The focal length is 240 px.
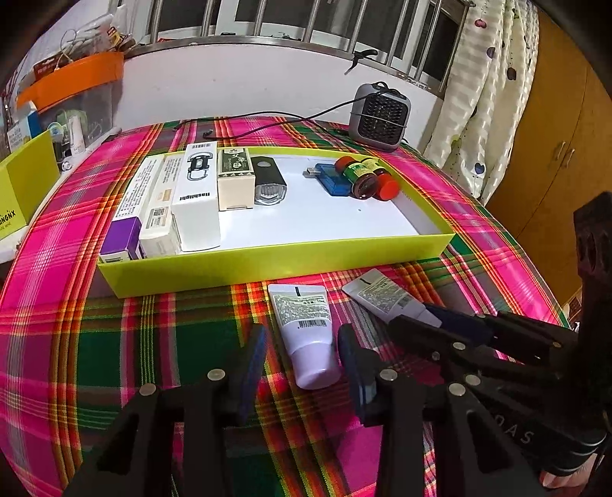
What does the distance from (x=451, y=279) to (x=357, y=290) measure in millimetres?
112

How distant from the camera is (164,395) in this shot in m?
0.07

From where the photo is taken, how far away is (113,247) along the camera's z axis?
10.1 cm

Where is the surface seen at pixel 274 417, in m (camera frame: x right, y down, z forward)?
(-0.015, 0.075, 0.101)

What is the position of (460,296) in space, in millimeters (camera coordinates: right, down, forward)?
(146, 25, 182)

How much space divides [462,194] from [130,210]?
1.707ft

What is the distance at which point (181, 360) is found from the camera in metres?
0.11

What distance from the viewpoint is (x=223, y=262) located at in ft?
0.42

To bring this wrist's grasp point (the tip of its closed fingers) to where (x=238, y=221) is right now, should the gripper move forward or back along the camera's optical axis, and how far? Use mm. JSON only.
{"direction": "forward", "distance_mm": 54}

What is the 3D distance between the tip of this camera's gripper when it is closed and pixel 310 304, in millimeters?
16

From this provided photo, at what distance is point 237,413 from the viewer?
0.212 feet

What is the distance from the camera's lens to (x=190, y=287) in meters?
0.14

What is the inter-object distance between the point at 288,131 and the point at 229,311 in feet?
1.27

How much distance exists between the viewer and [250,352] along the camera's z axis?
9.4cm

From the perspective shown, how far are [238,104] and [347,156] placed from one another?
47.0 centimetres

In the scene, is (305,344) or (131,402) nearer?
(131,402)

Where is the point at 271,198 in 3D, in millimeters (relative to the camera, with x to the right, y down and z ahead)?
(-28, -62, 201)

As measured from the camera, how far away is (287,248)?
135 mm

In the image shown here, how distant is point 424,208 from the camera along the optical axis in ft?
0.72

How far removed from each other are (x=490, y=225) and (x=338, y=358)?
0.40m

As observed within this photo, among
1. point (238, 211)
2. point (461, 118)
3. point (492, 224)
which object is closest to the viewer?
point (238, 211)

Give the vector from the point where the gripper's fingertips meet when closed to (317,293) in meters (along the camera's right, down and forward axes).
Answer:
(0.009, -0.020, 0.013)

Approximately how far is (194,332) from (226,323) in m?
0.02

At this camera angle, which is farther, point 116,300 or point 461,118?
point 461,118

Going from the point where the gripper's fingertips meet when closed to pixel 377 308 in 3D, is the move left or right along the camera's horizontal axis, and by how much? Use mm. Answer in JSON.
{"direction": "right", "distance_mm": 49}

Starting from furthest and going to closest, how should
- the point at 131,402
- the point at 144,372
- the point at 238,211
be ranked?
the point at 238,211 → the point at 144,372 → the point at 131,402

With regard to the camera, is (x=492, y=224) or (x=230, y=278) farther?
(x=492, y=224)
